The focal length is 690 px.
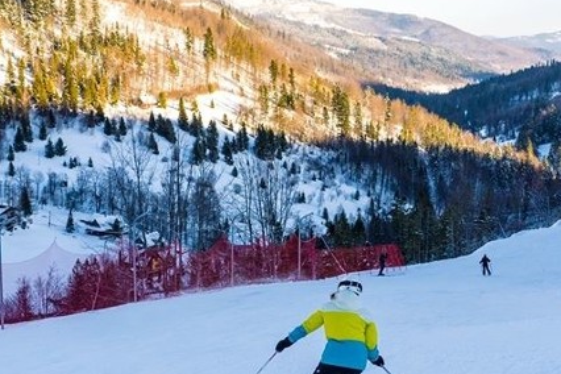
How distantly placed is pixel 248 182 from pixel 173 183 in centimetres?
1205

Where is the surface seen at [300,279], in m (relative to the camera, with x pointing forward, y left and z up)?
(29.42, -0.87, -4.01)

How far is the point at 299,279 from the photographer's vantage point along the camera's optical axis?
29.3 meters

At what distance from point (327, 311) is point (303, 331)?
357 mm

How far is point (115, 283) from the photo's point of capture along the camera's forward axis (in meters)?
23.6

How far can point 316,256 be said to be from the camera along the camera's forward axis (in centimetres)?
3128

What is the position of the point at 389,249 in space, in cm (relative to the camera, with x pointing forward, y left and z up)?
(3663, -577, -335)

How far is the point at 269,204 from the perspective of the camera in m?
61.2

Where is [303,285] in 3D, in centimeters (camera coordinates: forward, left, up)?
(2531, -85, -364)

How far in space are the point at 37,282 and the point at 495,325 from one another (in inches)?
728

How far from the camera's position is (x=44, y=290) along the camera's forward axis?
2446 cm

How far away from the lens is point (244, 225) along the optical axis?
79239 millimetres

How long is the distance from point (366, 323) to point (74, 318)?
14.5 meters

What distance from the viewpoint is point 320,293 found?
22451mm

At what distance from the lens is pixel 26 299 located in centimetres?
2283

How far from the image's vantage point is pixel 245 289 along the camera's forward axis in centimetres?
2448
